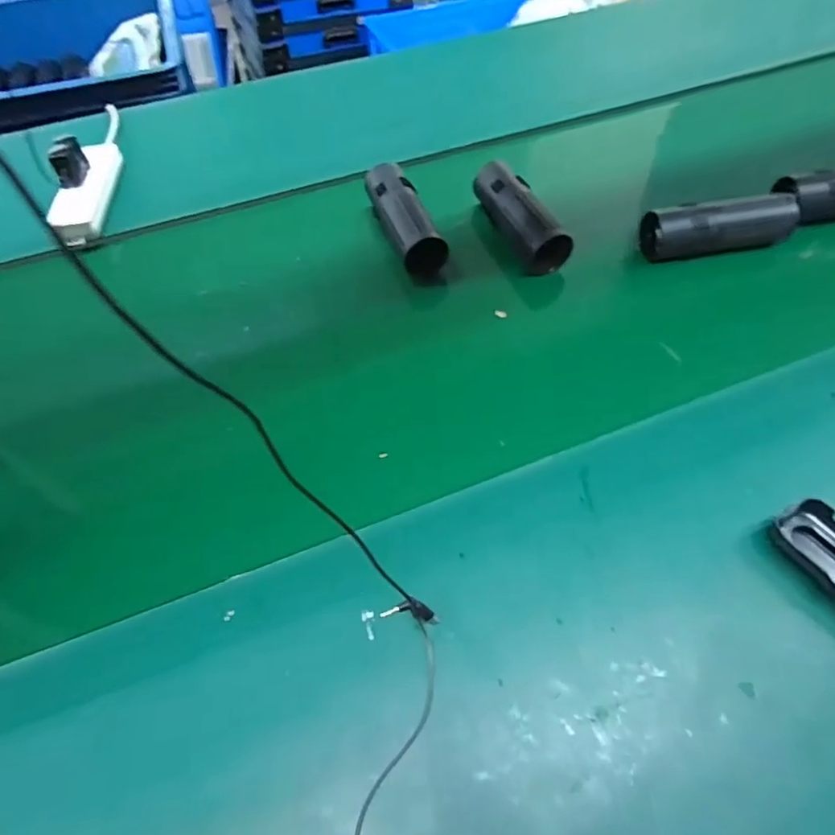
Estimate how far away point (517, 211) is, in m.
0.641
